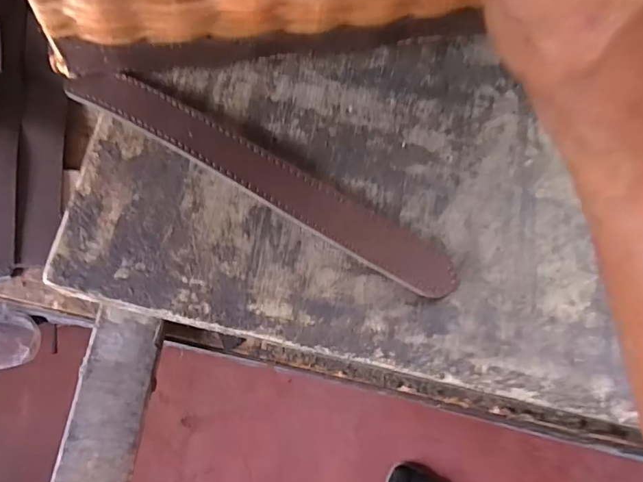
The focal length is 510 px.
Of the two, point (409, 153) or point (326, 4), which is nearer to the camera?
point (326, 4)

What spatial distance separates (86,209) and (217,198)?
67 mm

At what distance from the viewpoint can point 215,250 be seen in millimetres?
254

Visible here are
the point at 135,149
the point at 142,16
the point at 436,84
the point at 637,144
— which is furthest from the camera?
the point at 436,84

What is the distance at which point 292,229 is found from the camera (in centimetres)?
26.2

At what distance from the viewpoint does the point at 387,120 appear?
0.934ft

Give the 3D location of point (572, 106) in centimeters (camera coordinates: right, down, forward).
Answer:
(7.4, -4.1, 16.2)

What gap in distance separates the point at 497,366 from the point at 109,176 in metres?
0.214

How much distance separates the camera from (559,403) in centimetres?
26.3

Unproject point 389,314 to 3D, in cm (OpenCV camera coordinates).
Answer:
(3.1, 3.5, 26.0)

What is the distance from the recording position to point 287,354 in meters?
0.281

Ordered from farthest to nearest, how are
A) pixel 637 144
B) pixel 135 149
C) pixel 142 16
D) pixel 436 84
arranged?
pixel 436 84 → pixel 135 149 → pixel 142 16 → pixel 637 144

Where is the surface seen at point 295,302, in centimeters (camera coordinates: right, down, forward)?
(-1.4, 2.9, 25.5)

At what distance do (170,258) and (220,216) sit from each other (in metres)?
0.033

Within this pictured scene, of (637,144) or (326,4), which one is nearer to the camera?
(637,144)

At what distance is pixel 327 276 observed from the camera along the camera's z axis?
260 millimetres

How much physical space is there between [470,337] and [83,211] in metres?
0.202

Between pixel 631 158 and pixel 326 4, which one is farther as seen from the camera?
pixel 326 4

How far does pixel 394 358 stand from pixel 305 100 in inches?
5.60

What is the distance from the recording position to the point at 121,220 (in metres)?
0.252

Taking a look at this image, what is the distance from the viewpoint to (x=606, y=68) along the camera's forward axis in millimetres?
150

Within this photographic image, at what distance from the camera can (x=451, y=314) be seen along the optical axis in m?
0.265

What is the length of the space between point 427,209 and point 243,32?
131mm
